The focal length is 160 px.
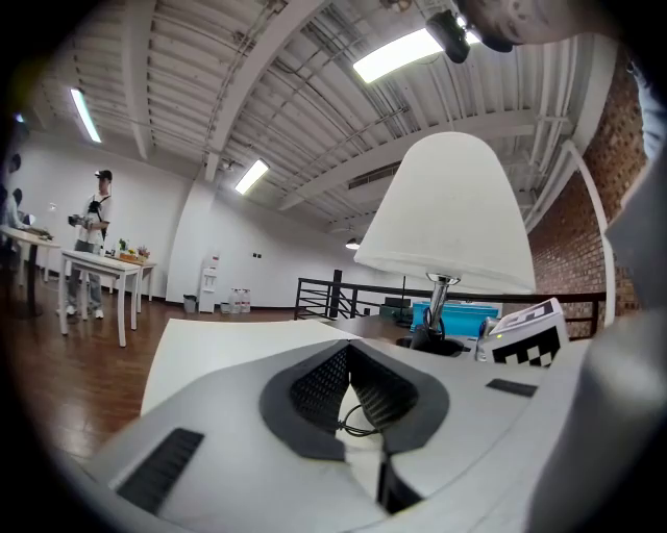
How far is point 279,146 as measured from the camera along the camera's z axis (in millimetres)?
2151

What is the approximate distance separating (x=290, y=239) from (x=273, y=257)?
2.313ft

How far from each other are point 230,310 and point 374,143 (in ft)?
13.44

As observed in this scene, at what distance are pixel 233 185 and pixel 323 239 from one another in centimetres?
304.9

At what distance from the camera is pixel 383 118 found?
5.080 feet

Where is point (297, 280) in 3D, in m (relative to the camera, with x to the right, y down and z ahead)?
(-1.370, 0.543, 4.445)

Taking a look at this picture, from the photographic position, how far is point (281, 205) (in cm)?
383.6

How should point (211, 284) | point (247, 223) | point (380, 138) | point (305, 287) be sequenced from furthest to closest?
point (305, 287) > point (247, 223) > point (211, 284) > point (380, 138)

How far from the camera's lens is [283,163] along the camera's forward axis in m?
2.59

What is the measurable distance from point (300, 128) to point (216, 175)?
7.528ft

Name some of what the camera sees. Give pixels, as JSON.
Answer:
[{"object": "thin black wire", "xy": [359, 416]}]

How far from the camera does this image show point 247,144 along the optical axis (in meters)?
2.04

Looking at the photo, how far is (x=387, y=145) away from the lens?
1939 mm

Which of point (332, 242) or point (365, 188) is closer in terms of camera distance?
point (365, 188)

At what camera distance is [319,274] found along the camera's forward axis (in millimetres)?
5039

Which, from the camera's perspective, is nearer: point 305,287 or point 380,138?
point 380,138

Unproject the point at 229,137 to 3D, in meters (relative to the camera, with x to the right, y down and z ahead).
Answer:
(-1.906, -2.067, 1.848)

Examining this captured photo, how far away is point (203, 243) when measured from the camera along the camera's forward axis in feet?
8.43
